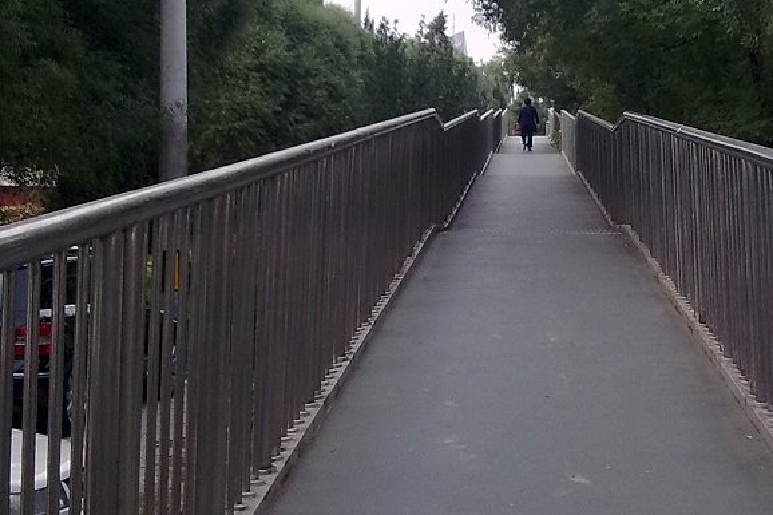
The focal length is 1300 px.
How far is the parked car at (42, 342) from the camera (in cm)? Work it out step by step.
Endpoints: (43, 258), (43, 430)
Physical span: about 33.7 cm
Apparent span = 430 - 258 = 172 px
Distance = focal length * physical span / apparent span = 1300 * 33.7 / 172 = 254.7 cm
